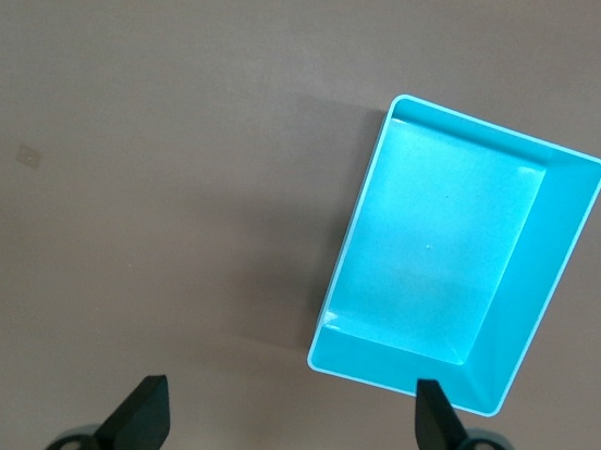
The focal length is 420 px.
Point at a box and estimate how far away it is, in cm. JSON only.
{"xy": [539, 289], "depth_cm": 49.4}
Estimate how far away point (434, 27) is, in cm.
50.1
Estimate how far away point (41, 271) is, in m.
0.565
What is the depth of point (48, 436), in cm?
62.3
